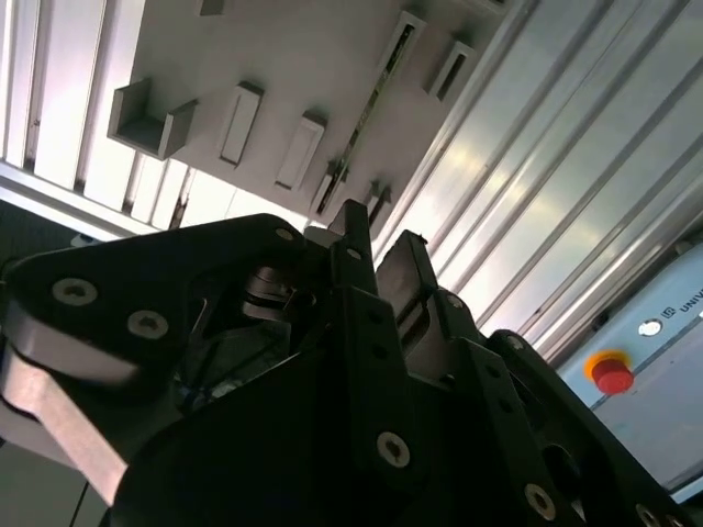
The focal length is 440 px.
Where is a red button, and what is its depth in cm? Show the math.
Position in the image: (613, 379)
Endpoints: (601, 361), (624, 392)
Span in pixels = √((624 - 601)² + (392 - 361)²) = 39 px
Real span ≈ 3.1 cm
Distance = focal length · real span / span in pixels = 440 · 3.1 / 39 = 35.0 cm
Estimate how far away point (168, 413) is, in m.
0.07
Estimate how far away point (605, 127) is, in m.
0.30
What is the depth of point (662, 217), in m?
0.33
